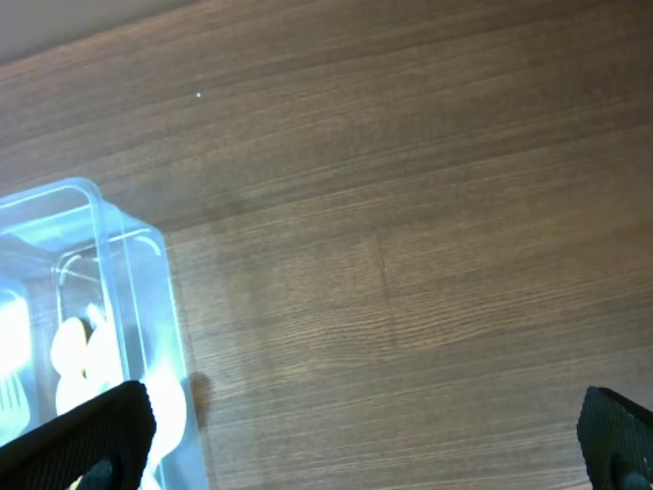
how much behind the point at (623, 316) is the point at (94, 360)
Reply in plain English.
It's 72 millimetres farther away.

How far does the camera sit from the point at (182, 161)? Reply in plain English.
Maybe 421 millimetres.

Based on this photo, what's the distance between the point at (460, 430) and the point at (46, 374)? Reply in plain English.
roughly 354 millimetres

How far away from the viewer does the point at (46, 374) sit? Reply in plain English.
Looks like 404 millimetres.

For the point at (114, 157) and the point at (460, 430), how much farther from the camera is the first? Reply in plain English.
I'd say 108 millimetres.

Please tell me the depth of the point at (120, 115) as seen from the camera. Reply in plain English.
It's about 444 millimetres away.

